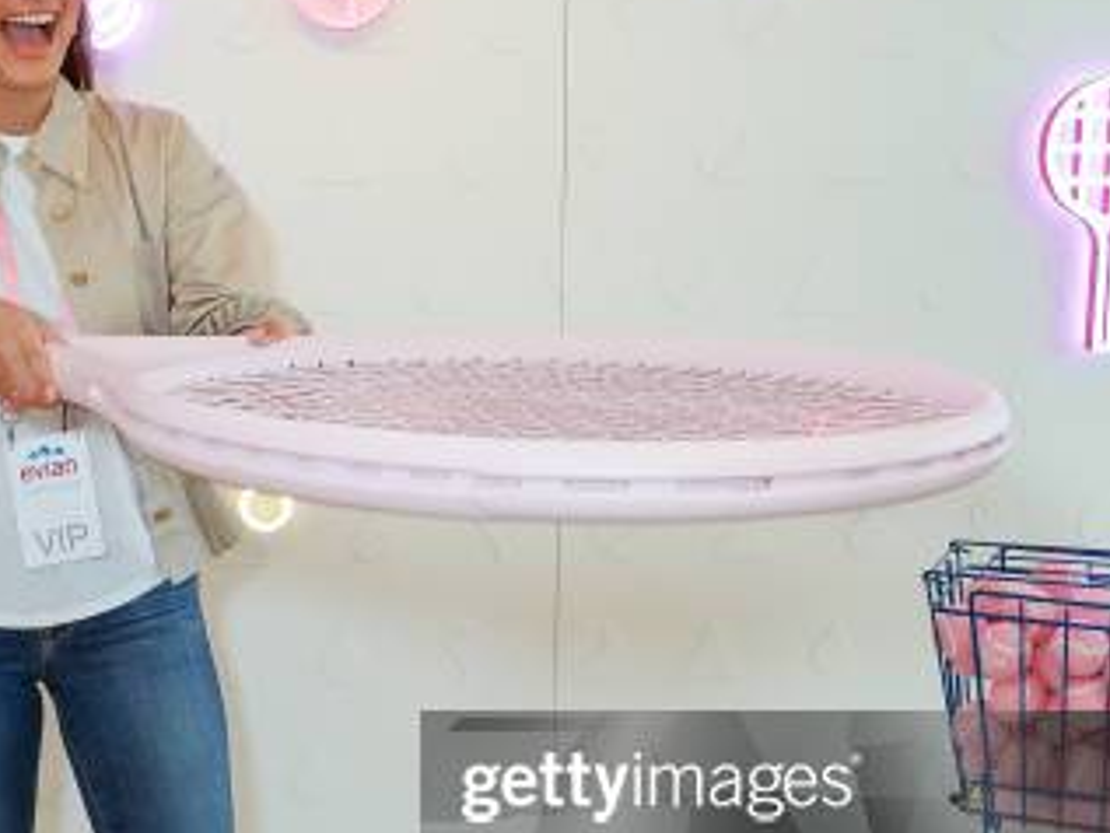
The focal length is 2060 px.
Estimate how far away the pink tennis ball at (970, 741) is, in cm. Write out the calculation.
Edges: (964, 706), (974, 776)
Real size ≈ 7.2 cm
Size in the image = sqrt((974 - 964)^2 + (776 - 706)^2) = 71 px
Depth = focal length * real size / size in the image = 2060 * 7.2 / 71 = 208.9 cm
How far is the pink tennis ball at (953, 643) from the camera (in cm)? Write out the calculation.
Edges: (951, 610), (963, 677)
Real size ≈ 6.9 cm
Size in the image = sqrt((963 - 951)^2 + (677 - 610)^2) = 68 px
Depth = focal length * real size / size in the image = 2060 * 6.9 / 68 = 209.0 cm
